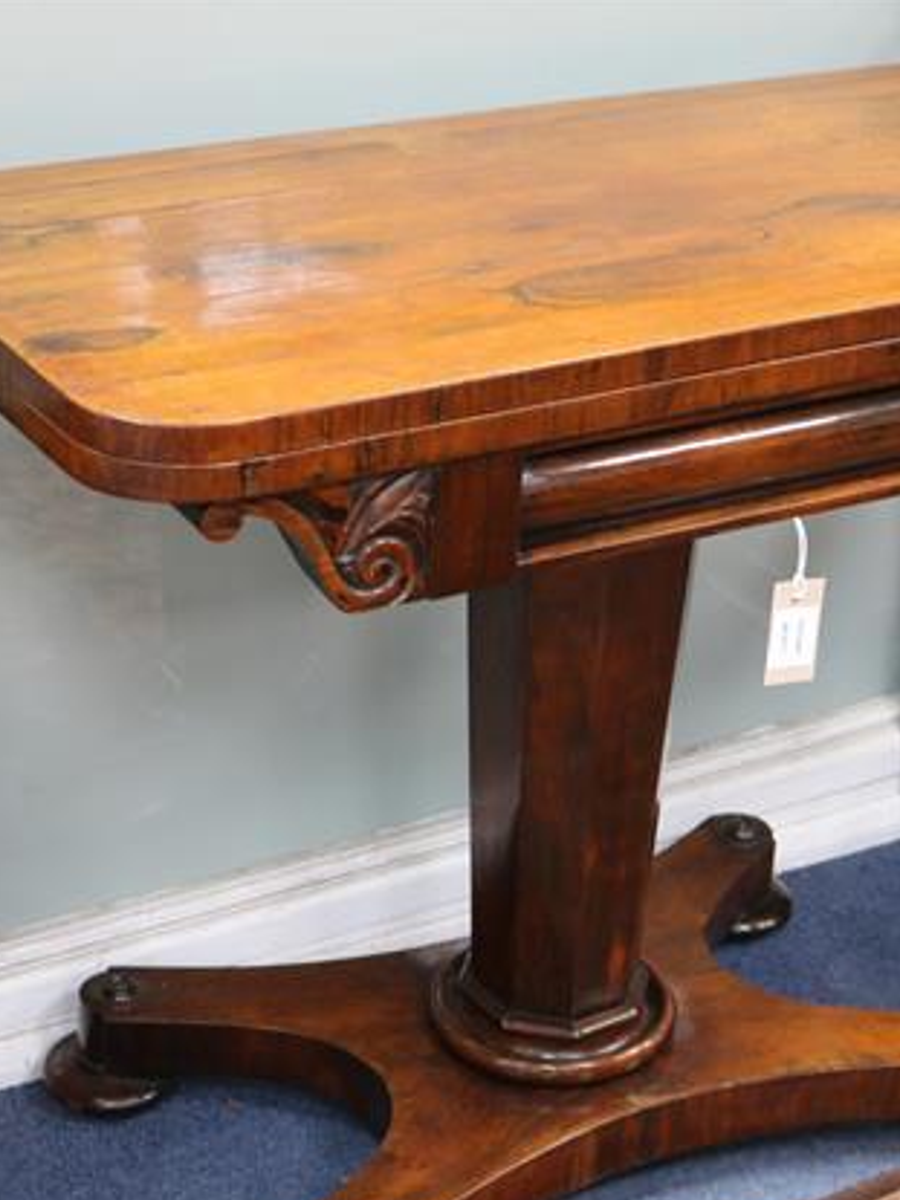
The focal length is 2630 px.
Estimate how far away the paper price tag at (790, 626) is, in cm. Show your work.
Edges: (800, 577), (788, 685)
True size ≈ 8.7 cm
Size in pixels = sqrt((800 - 788)^2 + (685 - 577)^2) = 109 px
Distance = focal length * true size / size in pixels = 2630 * 8.7 / 109 = 209.9 cm
